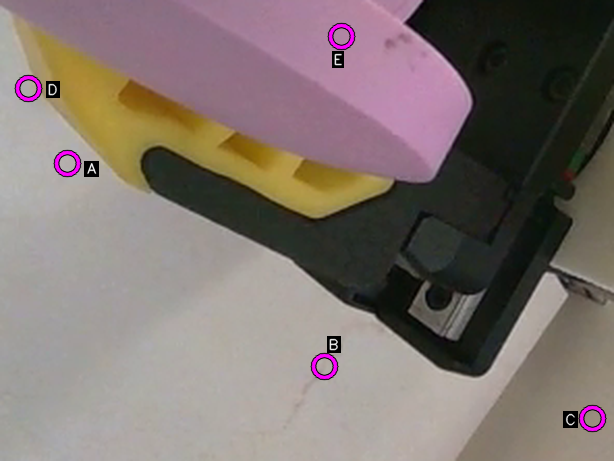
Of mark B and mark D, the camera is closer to mark D.
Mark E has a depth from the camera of 73 millimetres.
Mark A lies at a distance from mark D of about 41 millimetres.
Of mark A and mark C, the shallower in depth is mark A.
